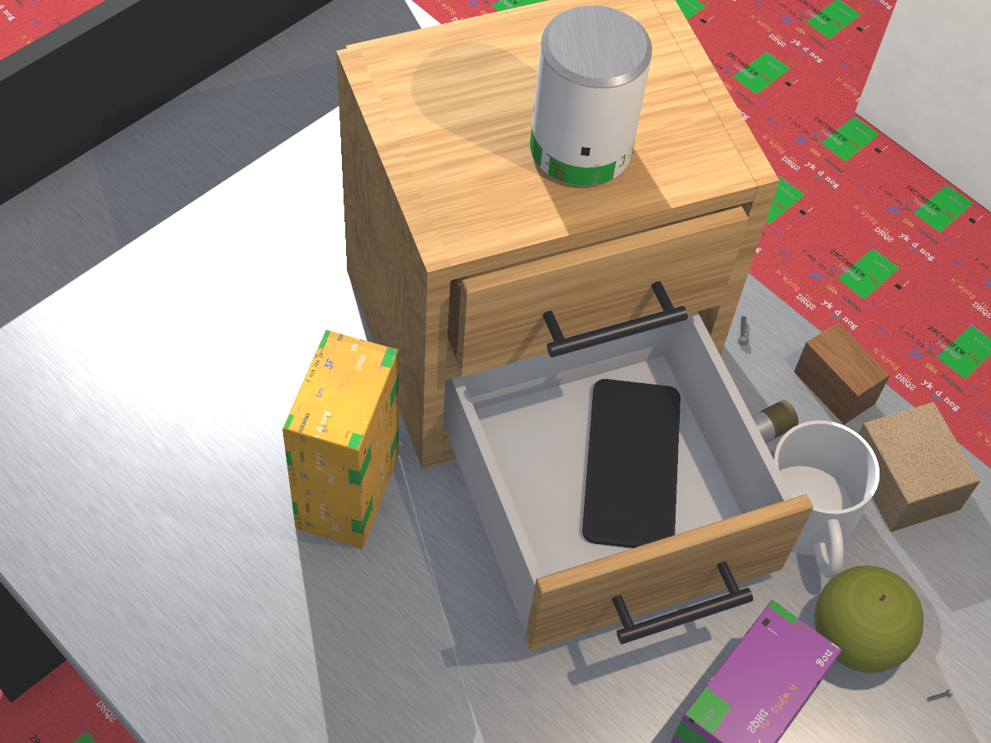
Q: Of the two, the mug at x=828, y=485 and the box at x=343, y=437, which is closest to the camera?
A: The box.
Q: Of the two, the spot at pixel x=472, y=269 and the block at x=841, y=373, which is closest to the camera?
A: The spot at pixel x=472, y=269.
Q: Of the two, the bolt at x=743, y=332 and the spot at pixel x=388, y=259, which is closest to the camera?
A: The spot at pixel x=388, y=259.
Q: Of the two, the spot at pixel x=456, y=589 and the spot at pixel x=143, y=106, which is closest to the camera?
A: The spot at pixel x=456, y=589.
Q: Of the two, the spot at pixel x=744, y=103 and the spot at pixel x=146, y=331, which is closest to the camera?
A: The spot at pixel x=146, y=331.
Q: How far does the spot at pixel x=568, y=374 lie from the point of view of this shot?
A: 129 cm.
Q: What is the Euclidean distance between the bolt at x=743, y=332 and the box at x=343, y=437?
A: 43 cm.
Q: Length of the straight line joining the block at x=841, y=373 and the mug at x=828, y=485?
A: 9 cm.
